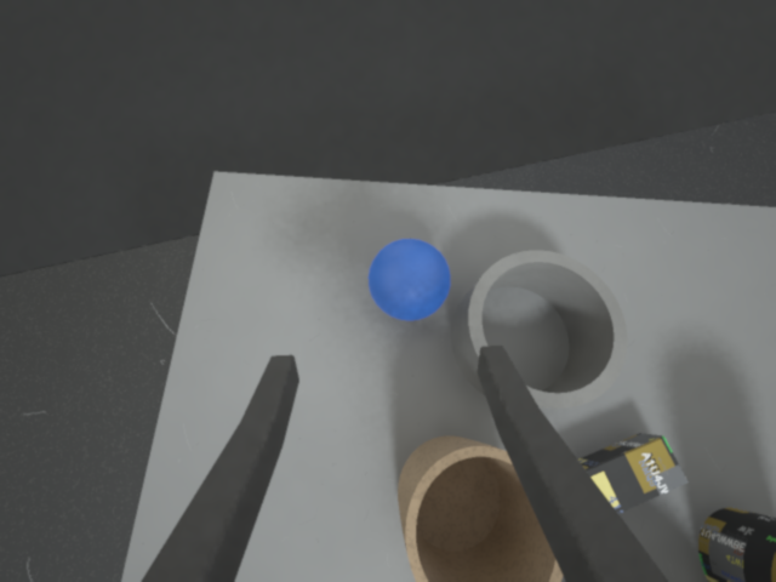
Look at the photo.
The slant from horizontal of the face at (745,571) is 88 degrees.
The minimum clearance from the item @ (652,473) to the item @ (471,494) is 39 millimeters.
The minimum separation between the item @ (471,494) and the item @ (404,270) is 71 millimeters.
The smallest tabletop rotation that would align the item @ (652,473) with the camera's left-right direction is 19 degrees.
